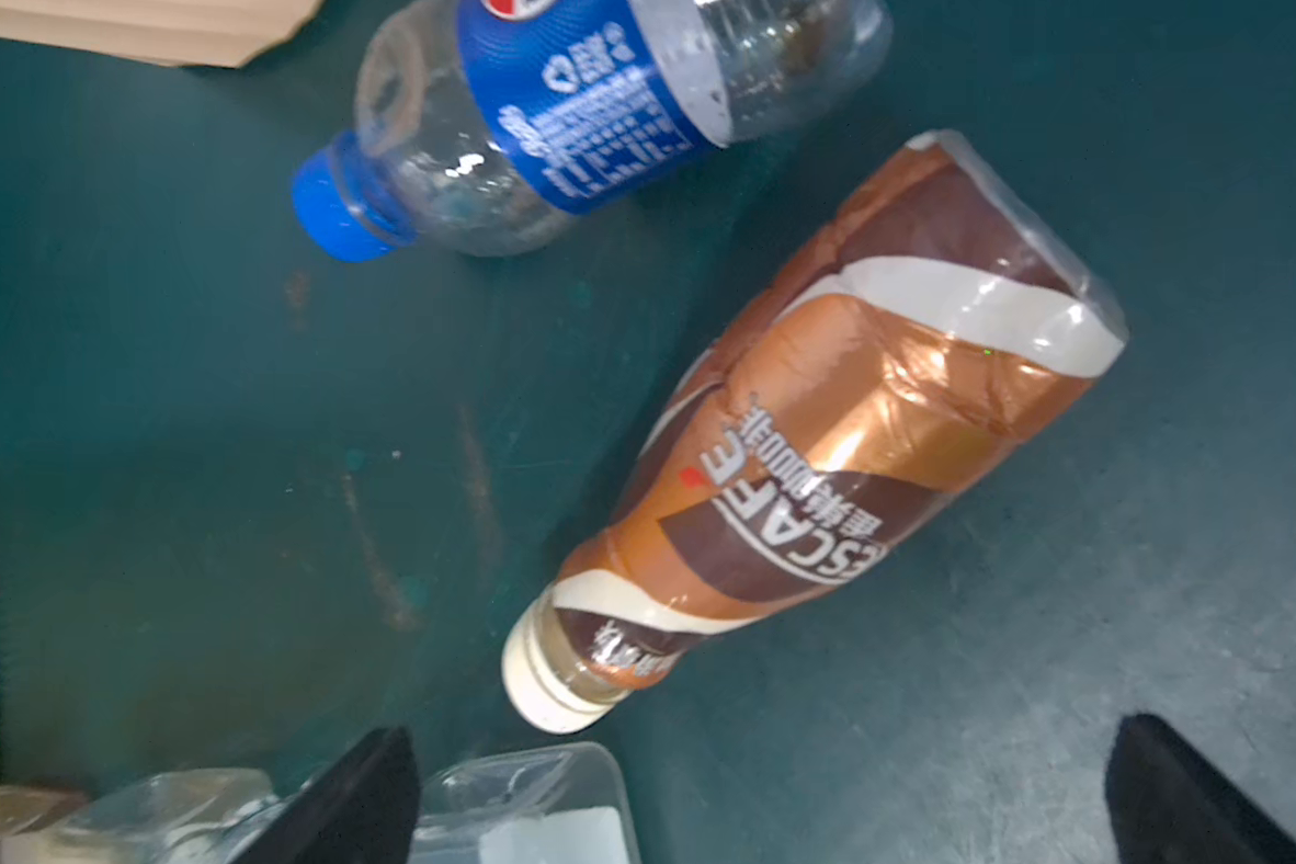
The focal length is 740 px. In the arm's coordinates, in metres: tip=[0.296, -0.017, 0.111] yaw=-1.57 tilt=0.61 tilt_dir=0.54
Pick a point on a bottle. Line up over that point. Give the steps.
Bottle: pixel (683, 22)
Spot straight below the gripper: (861, 567)
Offset right in the image ≈ -0.026 m
Offset up in the image ≈ 0.113 m
Image right, in the arm's axes = (cos(yaw), sin(yaw)) = (cos(-1.57), sin(-1.57)) = (0.001, -1.000)
Image up, in the arm's axes = (-sin(yaw), cos(yaw)) = (1.000, 0.001)
Move = offset right · image right + offset up · image up = -0.026 · (0.001, -1.000) + 0.113 · (1.000, 0.001) = (0.113, 0.026) m
New position = tip + move = (0.296, -0.017) + (0.113, 0.026) = (0.409, 0.009) m
Length of the move = √(0.113² + 0.026²) = 0.116 m
Lined up already (within 0.02 m)? 0.116 ≥ 0.02, so no
